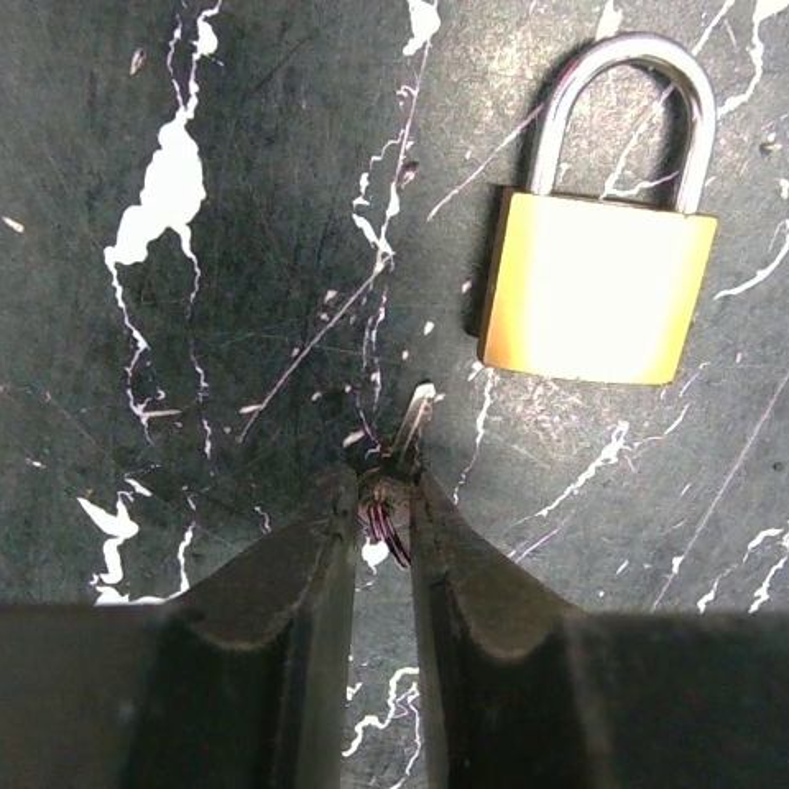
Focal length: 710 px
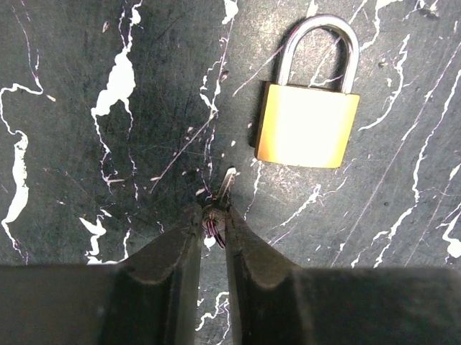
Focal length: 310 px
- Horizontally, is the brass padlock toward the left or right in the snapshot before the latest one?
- right
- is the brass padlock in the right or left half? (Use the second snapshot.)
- right
